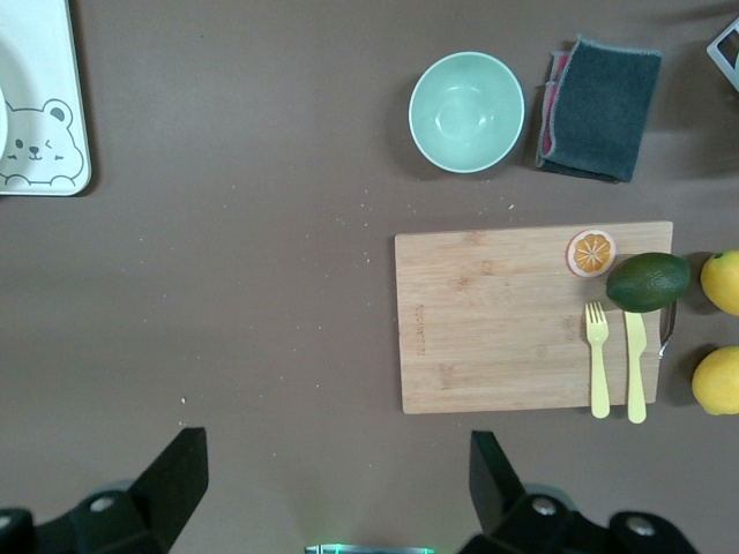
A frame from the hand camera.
Approach-axis distance from fingertips to the cutting board near (491, 300), please. Measure in millimetres. 386mm.
To get my fingers lined up with the cutting board near (491, 300), which way and how far do I move sideways? Measure in millimetres. 161mm right.
